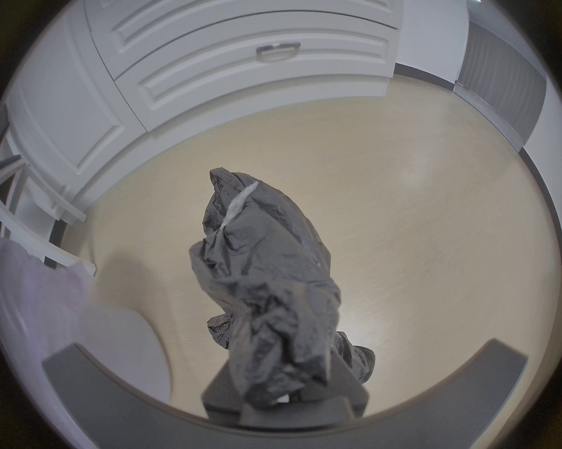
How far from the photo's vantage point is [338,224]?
0.198m

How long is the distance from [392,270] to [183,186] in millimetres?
392

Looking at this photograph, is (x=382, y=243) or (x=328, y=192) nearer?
(x=382, y=243)

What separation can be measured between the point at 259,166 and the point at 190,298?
0.246m

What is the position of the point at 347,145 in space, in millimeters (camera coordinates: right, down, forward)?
(135, -161, 270)

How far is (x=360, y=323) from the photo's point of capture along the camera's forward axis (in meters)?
0.141

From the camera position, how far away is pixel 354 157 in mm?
251

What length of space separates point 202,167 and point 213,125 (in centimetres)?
18.7

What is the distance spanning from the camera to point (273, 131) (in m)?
0.321

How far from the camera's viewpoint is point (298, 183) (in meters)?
0.239

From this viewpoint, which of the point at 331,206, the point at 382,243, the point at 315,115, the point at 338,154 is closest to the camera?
the point at 382,243

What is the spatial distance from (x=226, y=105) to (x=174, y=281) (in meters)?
0.439

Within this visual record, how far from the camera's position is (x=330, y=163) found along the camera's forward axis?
0.250 metres

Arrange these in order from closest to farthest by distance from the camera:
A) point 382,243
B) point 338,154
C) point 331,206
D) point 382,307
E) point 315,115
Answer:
1. point 382,307
2. point 382,243
3. point 331,206
4. point 338,154
5. point 315,115

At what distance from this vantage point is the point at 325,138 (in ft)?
0.944

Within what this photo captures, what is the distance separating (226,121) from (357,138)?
0.362 meters

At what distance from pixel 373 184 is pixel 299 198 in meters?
0.124

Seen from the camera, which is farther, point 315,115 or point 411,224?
point 315,115

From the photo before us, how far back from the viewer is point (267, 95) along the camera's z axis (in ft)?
1.124

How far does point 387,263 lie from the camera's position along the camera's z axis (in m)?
0.165

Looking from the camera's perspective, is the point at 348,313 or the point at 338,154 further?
the point at 338,154

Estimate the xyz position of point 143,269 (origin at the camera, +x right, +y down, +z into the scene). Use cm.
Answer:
(-24.8, 8.0, 20.9)

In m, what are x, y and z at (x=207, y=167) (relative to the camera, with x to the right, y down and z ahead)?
(-0.157, -0.124, 0.296)
